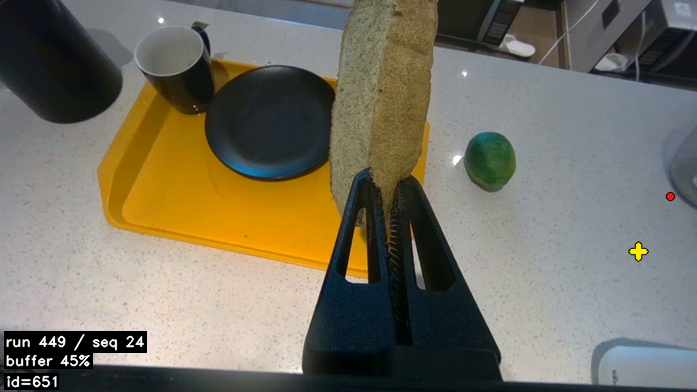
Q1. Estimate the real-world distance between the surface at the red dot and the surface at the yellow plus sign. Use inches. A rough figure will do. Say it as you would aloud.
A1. five inches

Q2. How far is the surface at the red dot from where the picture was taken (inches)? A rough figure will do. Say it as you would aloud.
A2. twenty-one inches

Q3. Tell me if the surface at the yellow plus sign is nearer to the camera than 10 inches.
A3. nope

